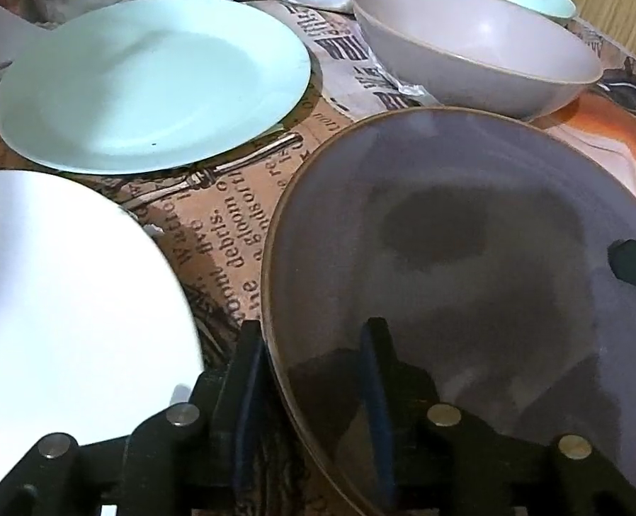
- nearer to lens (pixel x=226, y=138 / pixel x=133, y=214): pixel x=133, y=214
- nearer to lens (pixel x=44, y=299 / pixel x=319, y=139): pixel x=44, y=299
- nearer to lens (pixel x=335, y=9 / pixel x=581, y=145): pixel x=581, y=145
